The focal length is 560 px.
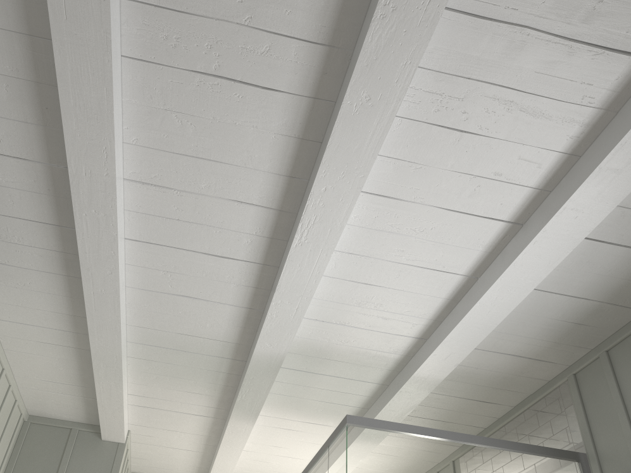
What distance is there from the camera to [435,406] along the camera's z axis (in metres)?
3.49

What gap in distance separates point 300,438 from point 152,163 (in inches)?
106

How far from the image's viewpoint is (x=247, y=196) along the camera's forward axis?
214 cm

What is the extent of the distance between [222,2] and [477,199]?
3.76 ft

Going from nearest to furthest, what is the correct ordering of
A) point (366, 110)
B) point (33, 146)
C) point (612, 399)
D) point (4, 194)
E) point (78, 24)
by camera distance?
point (78, 24), point (366, 110), point (33, 146), point (4, 194), point (612, 399)

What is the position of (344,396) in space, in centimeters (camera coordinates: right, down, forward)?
(18, 98, 344)

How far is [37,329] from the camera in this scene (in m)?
3.00

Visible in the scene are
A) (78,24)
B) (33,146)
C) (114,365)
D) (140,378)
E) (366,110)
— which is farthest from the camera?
(140,378)

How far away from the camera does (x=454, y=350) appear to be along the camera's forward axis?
277cm

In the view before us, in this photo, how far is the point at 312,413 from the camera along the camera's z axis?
3680 millimetres

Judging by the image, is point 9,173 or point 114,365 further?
point 114,365

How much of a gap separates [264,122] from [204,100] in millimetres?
210

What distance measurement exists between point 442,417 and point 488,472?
0.96m

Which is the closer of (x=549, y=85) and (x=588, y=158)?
(x=549, y=85)

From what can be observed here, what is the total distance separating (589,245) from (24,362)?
3.14 metres

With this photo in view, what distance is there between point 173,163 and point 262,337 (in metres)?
1.10

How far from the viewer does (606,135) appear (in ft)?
6.03

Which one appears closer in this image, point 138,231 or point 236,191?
point 236,191

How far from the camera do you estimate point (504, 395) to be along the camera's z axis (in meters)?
3.33

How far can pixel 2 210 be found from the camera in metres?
2.26

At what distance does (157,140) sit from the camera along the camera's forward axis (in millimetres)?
1947

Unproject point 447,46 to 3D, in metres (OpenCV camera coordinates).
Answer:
(0.38, -0.55, 1.65)

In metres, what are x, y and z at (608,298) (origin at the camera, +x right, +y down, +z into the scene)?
(1.29, 0.28, 2.55)
